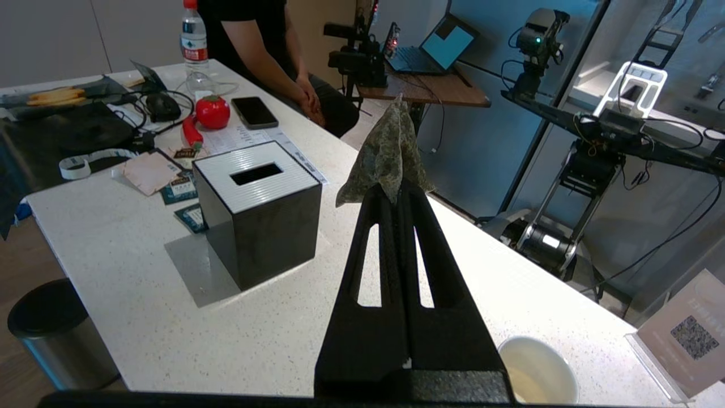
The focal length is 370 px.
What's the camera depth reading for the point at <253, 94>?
about 1049 mm
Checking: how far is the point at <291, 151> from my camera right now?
about 866 mm
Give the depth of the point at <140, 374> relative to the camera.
about 438 mm
